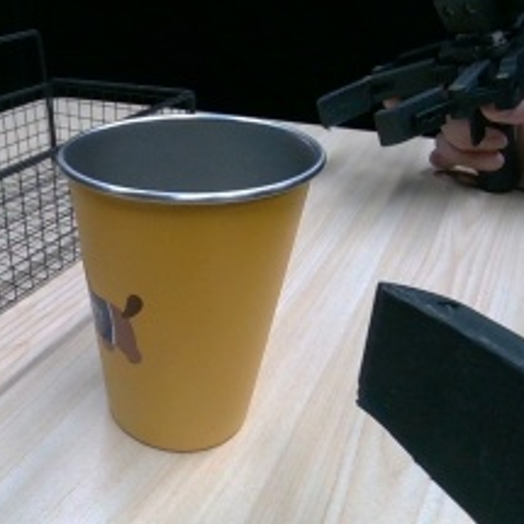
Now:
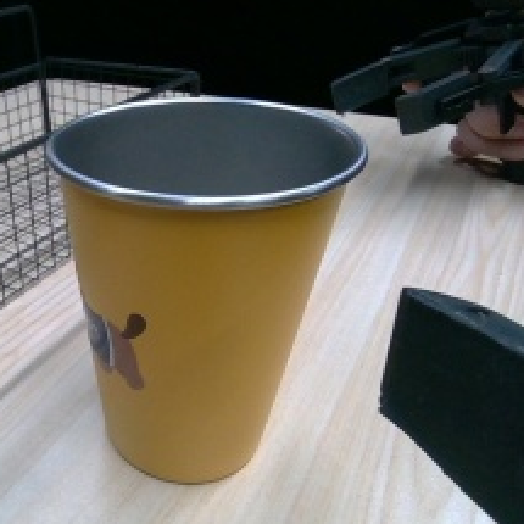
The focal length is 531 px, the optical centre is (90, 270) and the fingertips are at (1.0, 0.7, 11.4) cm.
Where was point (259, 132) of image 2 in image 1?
[239, 142]
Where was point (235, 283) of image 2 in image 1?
[216, 266]
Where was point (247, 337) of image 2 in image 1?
[228, 314]
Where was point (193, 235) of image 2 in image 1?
[182, 226]
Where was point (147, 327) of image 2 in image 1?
[143, 307]
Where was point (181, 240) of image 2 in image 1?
[172, 230]
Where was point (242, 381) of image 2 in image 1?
[226, 355]
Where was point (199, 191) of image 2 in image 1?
[187, 189]
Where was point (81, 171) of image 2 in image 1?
[87, 175]
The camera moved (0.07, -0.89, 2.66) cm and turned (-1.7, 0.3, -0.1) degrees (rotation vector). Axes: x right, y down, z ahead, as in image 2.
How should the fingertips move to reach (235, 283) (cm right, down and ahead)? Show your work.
Same point in image 1: (216, 266)
Lens distortion: small
Without the rotation = (216, 266) rotated by (1.7, -0.3, 0.1) degrees = (213, 250)
Parallax in y = 250 − 283 = -33 px
Pixels from centre = 250 − 270 = -20 px
Depth = (focal length × move down − pixels from centre × move ahead) / parallax = (531 × (-0.89) − (-20) × 2.66) / (-33) = (-472.59 − (-53.2)) / (-33) = -419.39 / (-33) = 12.7 cm
Right of the camera = (x − centre x) × depth / focal length = (235 − 90) × 12.7 / 531 = 3.5 cm
Down from the camera = (y − centre y) × depth / focal length = (283 − 270) × 12.7 / 531 = 0.3 cm
From the fingertips = (right, down, depth) − fingertips = (3.5, 0.3, 12.7) − (1.0, 0.7, 11.4) = (2.5, -0.4, 1.3) cm
Between the fingers? maybe
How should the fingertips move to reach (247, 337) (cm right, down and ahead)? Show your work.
Same point in image 1: (228, 314)
Lens distortion: small
Without the rotation = (228, 314) rotated by (1.7, -0.3, 0.1) degrees = (225, 298)
Parallax in y = 298 − 337 = -39 px
Pixels from centre = 298 − 270 = 28 px
Depth = (focal length × move down − pixels from centre × move ahead) / parallax = (531 × (-0.89) − 28 × 2.66) / (-39) = (-472.59 − 74.48) / (-39) = -547.07 / (-39) = 14.0 cm
Right of the camera = (x − centre x) × depth / focal length = (247 − 90) × 14.0 / 531 = 4.1 cm
Down from the camera = (y − centre y) × depth / focal length = (337 − 270) × 14.0 / 531 = 1.8 cm
From the fingertips = (right, down, depth) − fingertips = (4.1, 1.8, 14.0) − (1.0, 0.7, 11.4) = (3.1, 1.1, 2.6) cm
Between the fingers? no
